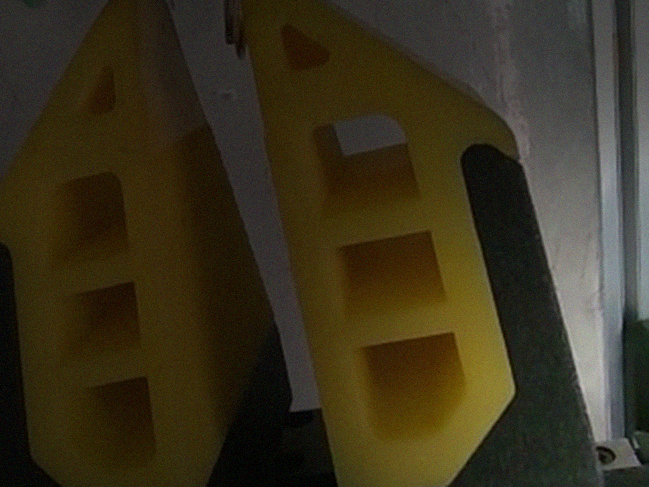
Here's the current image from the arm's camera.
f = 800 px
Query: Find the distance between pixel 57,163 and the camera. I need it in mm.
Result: 93
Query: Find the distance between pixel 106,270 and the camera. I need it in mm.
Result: 90
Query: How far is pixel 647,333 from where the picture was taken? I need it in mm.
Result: 413
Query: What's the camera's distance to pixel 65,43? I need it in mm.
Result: 327
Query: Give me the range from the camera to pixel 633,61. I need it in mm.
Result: 370
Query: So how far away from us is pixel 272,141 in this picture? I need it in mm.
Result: 89
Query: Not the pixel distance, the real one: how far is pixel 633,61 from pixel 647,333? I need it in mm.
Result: 135
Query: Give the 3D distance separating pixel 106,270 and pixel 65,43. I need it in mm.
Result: 266
